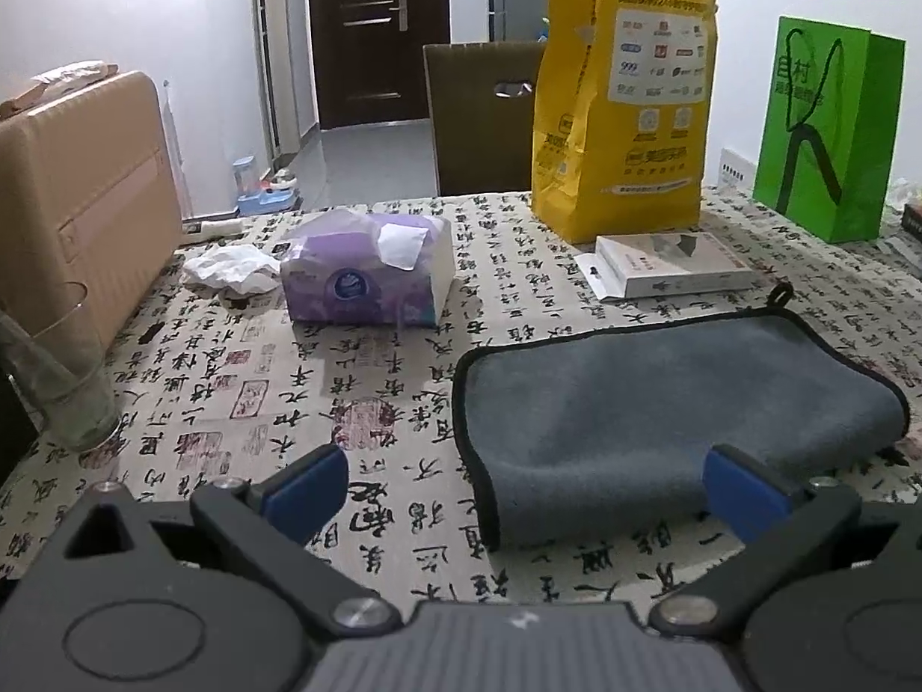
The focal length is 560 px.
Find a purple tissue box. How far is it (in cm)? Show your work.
Position in the image: (369, 277)
Edges: (365, 325), (369, 213)
Apparent size = √((369 − 365)² + (325 − 213)²) = 112 px
True size ≈ 9.3 cm
Depth = focal length × true size / apparent size = 560 × 9.3 / 112 = 46.5 cm
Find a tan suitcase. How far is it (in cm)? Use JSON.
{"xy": [59, 203], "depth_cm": 32.2}
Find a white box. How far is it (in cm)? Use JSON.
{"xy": [668, 266], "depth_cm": 50.4}
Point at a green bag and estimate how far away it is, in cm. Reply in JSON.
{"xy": [829, 120], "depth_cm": 58.2}
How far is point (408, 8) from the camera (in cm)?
404.3
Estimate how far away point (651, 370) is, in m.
0.39
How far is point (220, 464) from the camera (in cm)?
31.7
